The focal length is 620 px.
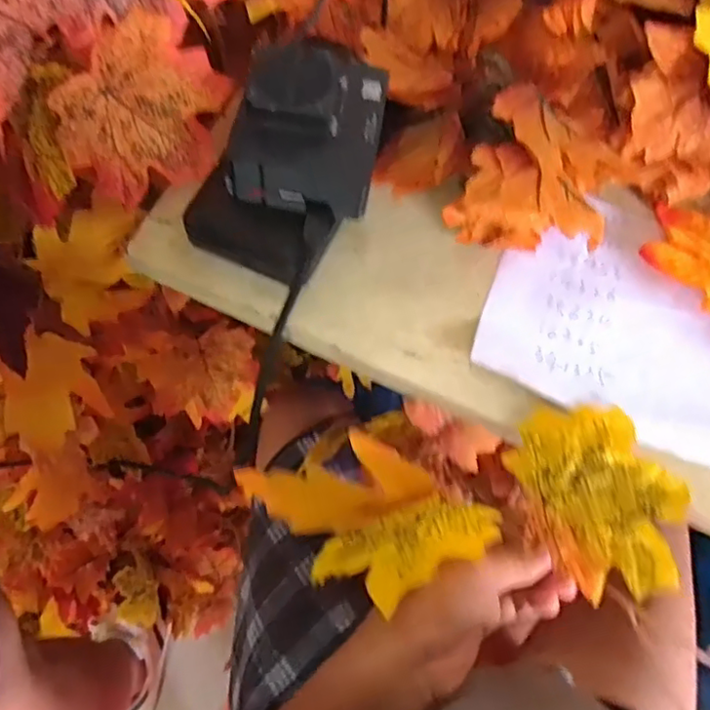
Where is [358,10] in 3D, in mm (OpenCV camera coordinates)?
(2, -225, 403)

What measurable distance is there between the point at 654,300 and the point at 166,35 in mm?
294

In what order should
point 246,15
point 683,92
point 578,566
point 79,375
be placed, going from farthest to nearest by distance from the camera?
point 79,375
point 246,15
point 683,92
point 578,566

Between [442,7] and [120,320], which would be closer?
[442,7]

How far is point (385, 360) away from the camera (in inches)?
12.75

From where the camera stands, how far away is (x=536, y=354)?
1.084ft

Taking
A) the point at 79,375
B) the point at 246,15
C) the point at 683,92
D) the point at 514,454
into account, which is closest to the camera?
the point at 514,454

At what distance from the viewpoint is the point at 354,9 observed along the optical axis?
403mm

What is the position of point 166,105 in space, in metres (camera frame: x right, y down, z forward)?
(-0.097, -0.128, 0.318)

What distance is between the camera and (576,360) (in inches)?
13.04

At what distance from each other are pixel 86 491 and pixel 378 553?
0.48m

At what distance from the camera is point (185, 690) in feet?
3.06

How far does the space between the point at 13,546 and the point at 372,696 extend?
27.01 inches

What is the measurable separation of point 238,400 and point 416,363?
10.82 inches

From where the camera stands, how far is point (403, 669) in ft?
0.85

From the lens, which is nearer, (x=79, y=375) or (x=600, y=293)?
(x=600, y=293)

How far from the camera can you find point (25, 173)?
37.4cm

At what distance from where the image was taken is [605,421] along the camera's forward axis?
1.011 ft

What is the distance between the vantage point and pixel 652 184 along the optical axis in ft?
1.21

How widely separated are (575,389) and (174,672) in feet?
2.79

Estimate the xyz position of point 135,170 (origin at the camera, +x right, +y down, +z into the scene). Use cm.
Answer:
(-11.9, -10.0, 33.4)

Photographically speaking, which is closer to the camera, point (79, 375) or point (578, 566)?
point (578, 566)
